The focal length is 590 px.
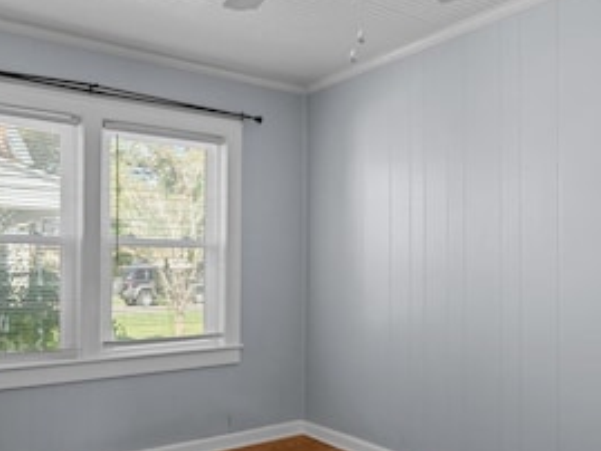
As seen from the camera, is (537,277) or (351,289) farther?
(351,289)

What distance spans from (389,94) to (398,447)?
7.21ft

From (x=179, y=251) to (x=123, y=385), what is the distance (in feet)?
3.06

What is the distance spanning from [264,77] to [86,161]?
57.2 inches

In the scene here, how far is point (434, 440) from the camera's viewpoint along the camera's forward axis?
340 cm

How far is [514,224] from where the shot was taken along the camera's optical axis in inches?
122

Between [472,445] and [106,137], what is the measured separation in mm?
2740

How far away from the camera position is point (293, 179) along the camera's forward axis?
4391 mm

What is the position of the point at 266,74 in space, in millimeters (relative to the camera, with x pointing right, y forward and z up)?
(-251, 4213, 1020)

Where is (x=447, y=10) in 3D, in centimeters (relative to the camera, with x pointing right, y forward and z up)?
(74, 325, 109)

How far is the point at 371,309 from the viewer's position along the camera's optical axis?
12.6 ft

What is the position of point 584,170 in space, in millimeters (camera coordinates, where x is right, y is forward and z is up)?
(1283, 2846, 233)

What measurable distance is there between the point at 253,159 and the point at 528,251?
76.6 inches

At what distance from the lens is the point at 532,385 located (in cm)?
296

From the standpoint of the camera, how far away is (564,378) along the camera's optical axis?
2846 mm

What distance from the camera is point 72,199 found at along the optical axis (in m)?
3.38

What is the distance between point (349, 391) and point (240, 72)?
2.30 m

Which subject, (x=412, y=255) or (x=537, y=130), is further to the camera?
(x=412, y=255)

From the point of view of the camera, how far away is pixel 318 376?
13.9 feet

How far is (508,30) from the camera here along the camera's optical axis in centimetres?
321

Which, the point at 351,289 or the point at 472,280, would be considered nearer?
the point at 472,280
